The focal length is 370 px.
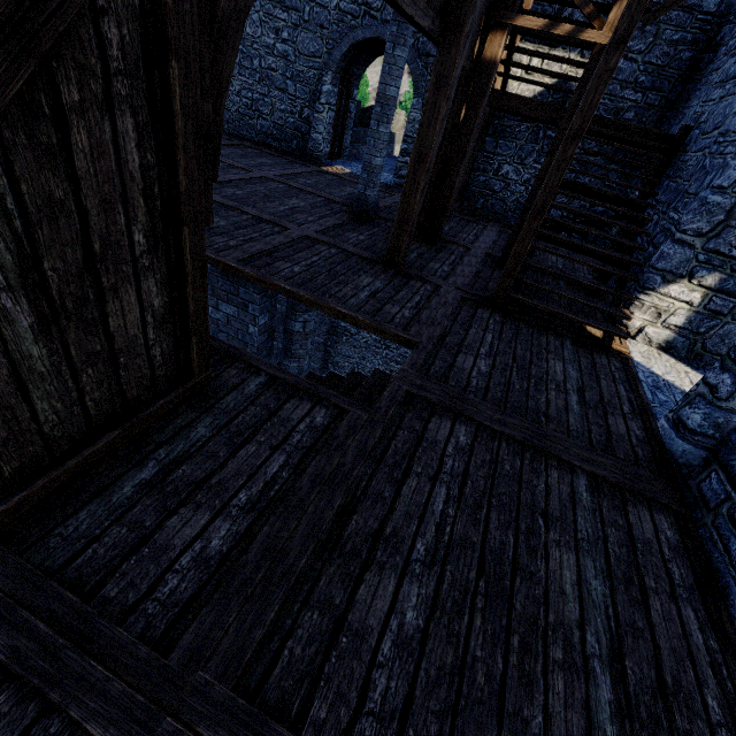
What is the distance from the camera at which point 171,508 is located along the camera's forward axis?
231 cm

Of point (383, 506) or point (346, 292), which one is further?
point (346, 292)

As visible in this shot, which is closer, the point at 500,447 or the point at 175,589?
the point at 175,589

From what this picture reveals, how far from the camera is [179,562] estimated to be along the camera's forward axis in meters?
2.08

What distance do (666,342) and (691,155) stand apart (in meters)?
3.83

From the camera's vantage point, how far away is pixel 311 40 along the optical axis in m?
11.6

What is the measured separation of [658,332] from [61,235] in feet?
24.7

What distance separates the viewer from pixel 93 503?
2.24 m

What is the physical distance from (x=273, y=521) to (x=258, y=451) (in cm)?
61

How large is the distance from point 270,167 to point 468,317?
28.2 ft

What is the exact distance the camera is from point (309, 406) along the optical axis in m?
3.31

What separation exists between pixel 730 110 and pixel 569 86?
196 inches

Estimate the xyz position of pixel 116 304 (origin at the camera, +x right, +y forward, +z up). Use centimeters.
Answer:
(-140, 206, 36)

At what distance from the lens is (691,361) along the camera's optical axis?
19.8 feet

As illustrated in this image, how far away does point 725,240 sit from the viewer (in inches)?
203

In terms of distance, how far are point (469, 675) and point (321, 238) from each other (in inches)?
254

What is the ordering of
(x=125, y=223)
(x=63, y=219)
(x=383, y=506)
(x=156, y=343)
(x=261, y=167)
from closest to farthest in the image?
(x=63, y=219), (x=125, y=223), (x=156, y=343), (x=383, y=506), (x=261, y=167)

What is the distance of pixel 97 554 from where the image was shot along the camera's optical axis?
2.02m

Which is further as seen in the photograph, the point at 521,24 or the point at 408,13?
the point at 521,24

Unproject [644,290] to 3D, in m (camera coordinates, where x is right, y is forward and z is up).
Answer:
(4.38, 5.82, 1.23)

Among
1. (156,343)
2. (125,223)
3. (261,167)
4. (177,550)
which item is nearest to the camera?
(125,223)

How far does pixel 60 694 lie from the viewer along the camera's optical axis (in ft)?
5.08

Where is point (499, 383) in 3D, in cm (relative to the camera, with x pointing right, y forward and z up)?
(154, 430, -18)
